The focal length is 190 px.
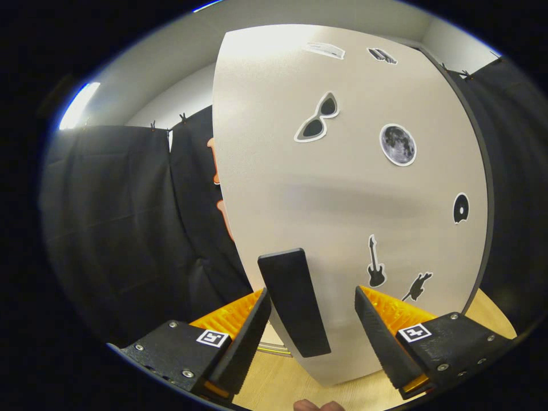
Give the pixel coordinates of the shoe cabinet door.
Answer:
(347, 188)

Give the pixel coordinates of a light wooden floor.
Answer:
(278, 377)

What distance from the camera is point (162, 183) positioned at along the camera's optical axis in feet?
2.79

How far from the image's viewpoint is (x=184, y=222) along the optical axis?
882mm

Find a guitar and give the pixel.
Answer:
[375, 263]

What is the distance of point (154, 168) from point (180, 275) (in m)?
0.64

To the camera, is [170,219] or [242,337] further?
[170,219]

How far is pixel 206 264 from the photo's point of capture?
86.1 centimetres

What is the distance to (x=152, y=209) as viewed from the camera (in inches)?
31.47

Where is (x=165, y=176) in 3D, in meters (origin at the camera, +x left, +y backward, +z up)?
(0.586, -0.865, 0.177)

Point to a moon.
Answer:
[398,144]

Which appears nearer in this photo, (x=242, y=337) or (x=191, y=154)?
(x=242, y=337)

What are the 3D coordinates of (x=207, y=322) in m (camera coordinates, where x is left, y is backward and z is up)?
(0.048, -0.092, -0.084)

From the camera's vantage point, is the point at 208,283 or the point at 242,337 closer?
the point at 242,337

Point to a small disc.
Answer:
(460, 208)

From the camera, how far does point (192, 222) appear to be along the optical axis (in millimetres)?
866

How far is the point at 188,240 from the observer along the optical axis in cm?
87.1

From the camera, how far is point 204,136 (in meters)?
0.82

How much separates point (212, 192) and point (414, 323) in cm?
85.3

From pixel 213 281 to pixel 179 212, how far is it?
1.432ft

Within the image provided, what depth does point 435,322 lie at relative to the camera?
5.0 cm

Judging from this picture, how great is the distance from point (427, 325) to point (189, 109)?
4.224 ft
